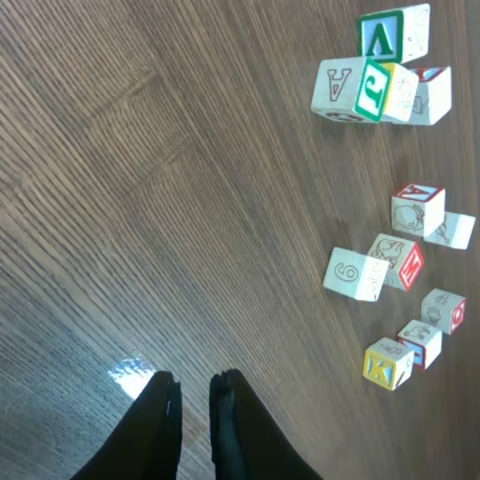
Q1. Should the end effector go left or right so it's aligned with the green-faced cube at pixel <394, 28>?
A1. right

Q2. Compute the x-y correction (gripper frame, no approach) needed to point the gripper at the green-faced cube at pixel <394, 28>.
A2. right 11.4 cm, then up 7.3 cm

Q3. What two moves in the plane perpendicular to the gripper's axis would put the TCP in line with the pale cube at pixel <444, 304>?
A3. right 24.0 cm, then down 17.0 cm

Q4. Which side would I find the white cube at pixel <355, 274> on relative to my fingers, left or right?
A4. right

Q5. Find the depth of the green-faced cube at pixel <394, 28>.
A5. 25.2 cm

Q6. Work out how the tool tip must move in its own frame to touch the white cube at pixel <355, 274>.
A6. right 10.5 cm, then down 7.6 cm, then forward 18.2 cm

